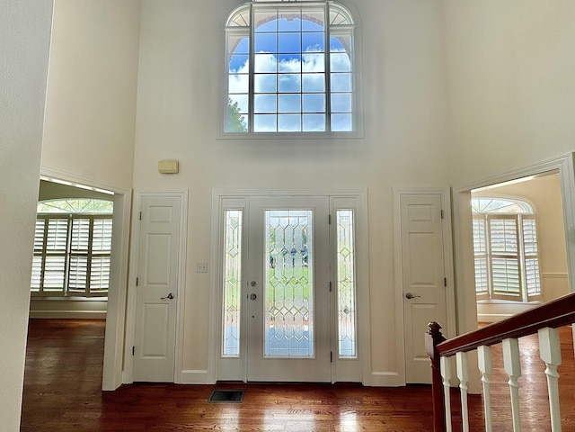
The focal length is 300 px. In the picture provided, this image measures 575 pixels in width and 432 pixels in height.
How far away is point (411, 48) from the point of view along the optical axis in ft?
12.0

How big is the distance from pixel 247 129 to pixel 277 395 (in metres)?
3.05

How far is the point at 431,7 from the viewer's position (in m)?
3.69

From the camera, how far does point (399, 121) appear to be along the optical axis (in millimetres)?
3605

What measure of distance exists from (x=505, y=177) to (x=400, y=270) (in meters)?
1.40

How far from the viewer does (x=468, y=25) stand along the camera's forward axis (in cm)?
322

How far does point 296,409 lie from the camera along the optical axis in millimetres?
2852

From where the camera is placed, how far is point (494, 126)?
2830mm

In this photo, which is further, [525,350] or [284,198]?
[525,350]

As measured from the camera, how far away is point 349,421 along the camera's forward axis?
2672 mm

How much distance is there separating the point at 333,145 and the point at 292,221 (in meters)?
1.05

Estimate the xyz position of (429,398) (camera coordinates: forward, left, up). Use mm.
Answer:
(3047, -1440, -1851)

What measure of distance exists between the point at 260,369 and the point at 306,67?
3702 mm

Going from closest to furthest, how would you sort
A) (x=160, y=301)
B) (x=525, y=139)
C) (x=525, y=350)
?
(x=525, y=139) → (x=160, y=301) → (x=525, y=350)

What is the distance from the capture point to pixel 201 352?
11.3 ft

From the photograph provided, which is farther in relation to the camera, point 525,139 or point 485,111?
point 485,111

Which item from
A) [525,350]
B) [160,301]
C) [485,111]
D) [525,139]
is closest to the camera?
[525,139]

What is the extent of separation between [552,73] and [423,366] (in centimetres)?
299

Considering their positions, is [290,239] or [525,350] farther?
[525,350]

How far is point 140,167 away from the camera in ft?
11.9

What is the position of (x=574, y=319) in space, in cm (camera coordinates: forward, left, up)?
(85, -81, -29)

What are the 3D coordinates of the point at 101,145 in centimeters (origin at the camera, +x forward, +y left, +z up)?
(313, 194, 74)

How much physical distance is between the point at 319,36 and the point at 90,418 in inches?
190
